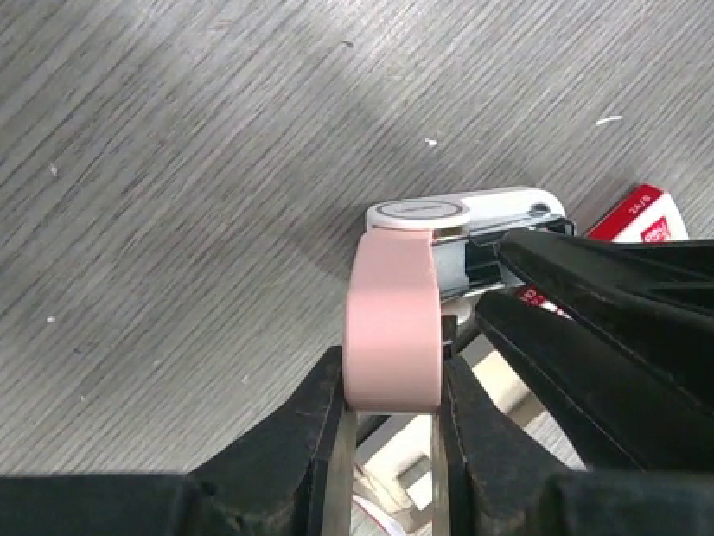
[request] the depth at the surface at (x=37, y=85)?
[reply] 13.3 cm
[request] Compute the norm of the vector from the surface at (x=628, y=336) to the surface at (x=306, y=469).
[reply] 7.3 cm
[request] Any idea how far the surface at (x=284, y=512) is from the surface at (x=37, y=85)?
[reply] 10.1 cm
[request] What is the Euclidean distance between the surface at (x=424, y=512) and the surface at (x=225, y=291)?
[reply] 10.0 cm
[request] Range to the surface at (x=306, y=469)?
[reply] 8.8 cm
[request] Depth estimate for the surface at (x=83, y=358), please.
[reply] 15.6 cm
[request] Depth of the surface at (x=628, y=336) from the viewer?
[reply] 12.8 cm
